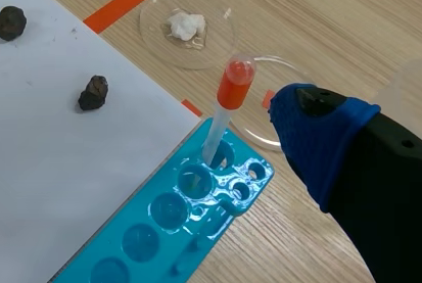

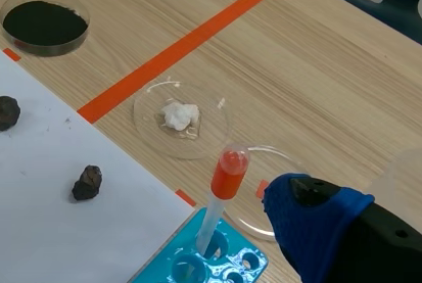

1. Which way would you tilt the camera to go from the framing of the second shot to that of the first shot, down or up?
down
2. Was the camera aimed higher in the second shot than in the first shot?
yes
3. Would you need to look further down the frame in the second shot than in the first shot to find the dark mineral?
yes
